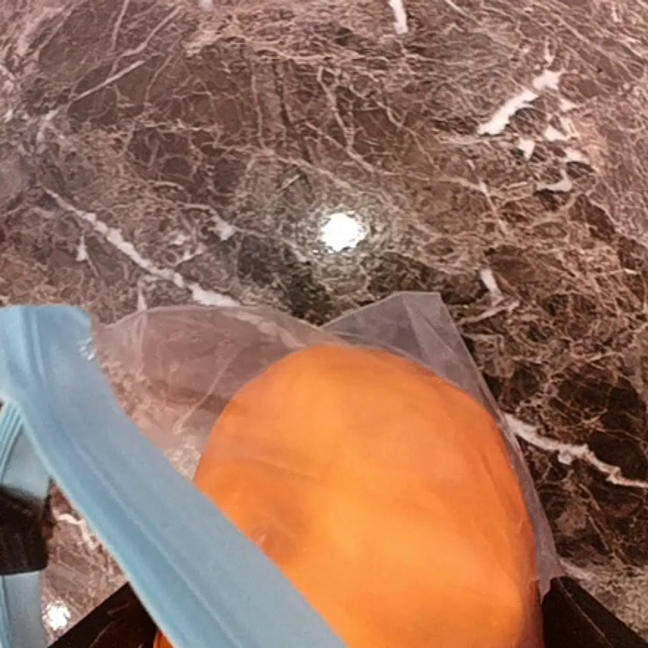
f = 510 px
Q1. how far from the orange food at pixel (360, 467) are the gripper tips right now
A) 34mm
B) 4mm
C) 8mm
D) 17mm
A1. A

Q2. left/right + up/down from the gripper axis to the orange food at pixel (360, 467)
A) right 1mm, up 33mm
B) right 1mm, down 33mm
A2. A

